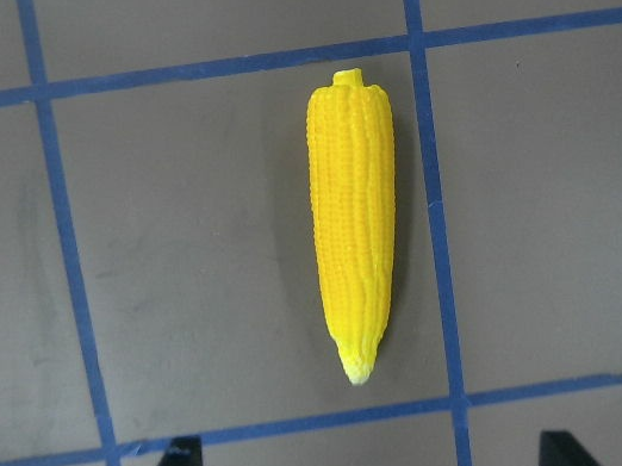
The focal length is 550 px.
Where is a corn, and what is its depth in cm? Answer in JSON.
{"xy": [349, 125], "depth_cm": 30.6}
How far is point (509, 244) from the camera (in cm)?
36.3
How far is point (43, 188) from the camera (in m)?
0.35
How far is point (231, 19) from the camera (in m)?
0.34
